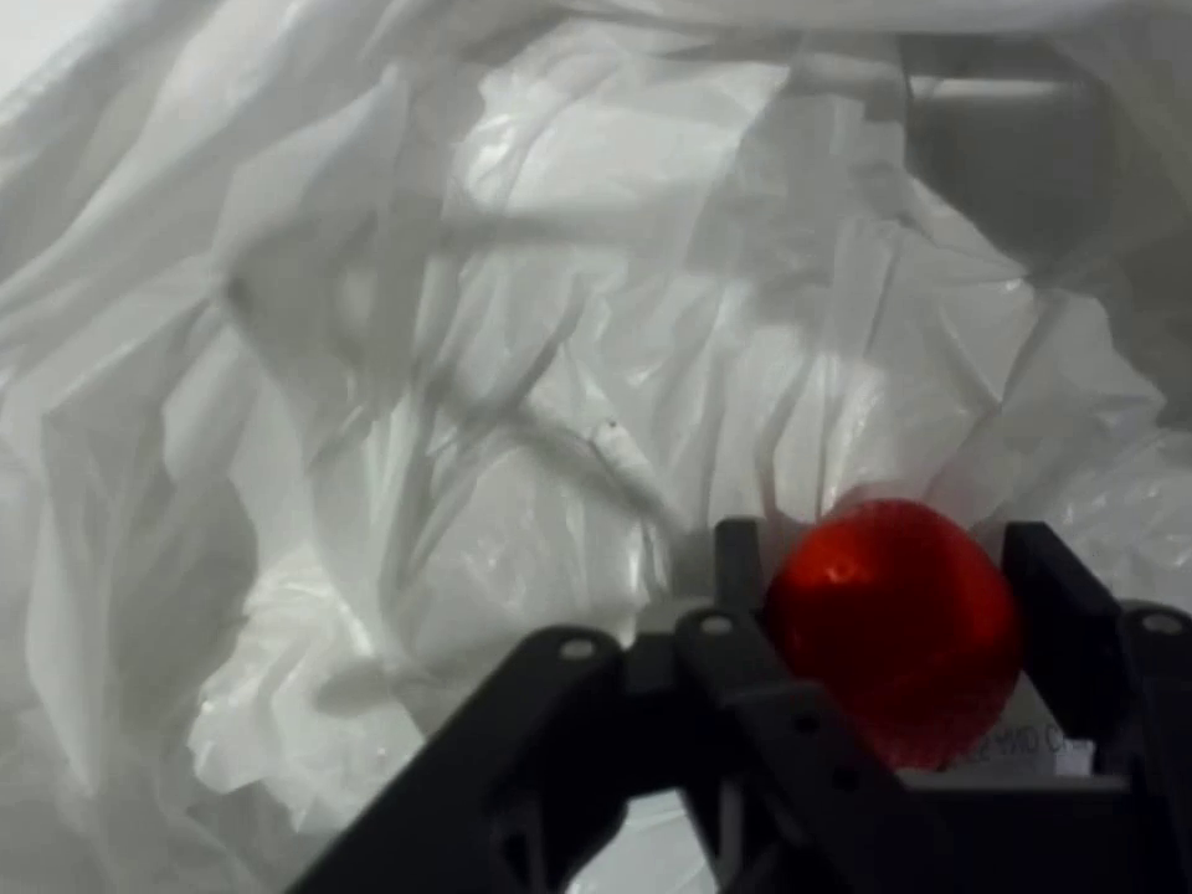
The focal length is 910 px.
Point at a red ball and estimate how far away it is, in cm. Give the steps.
Position in the image: (889, 604)
Opposite edges: (809, 534), (999, 717)
Span in the image = √((999 − 809)² + (717 − 534)²) = 264 px
Physical span ≈ 4.1 cm
Depth = focal length × physical span / span in the image = 910 × 4.1 / 264 = 14.1 cm
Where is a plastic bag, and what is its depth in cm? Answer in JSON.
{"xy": [442, 293], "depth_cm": 15.5}
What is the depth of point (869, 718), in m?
0.141
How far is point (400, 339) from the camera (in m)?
0.151
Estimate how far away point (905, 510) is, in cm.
15.2
